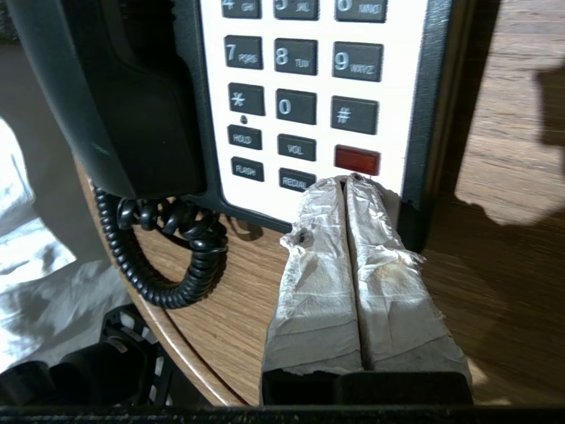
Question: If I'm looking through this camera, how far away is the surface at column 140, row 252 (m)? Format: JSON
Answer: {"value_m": 0.264}

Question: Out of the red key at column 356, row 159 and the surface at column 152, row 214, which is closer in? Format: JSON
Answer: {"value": "red key at column 356, row 159"}

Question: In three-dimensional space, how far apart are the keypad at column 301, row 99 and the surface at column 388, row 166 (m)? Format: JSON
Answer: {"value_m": 0.034}

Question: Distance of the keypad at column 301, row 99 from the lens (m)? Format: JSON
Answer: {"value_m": 0.119}

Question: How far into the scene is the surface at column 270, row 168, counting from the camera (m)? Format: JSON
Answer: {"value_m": 0.139}

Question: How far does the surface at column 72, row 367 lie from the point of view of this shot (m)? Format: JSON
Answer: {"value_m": 0.479}

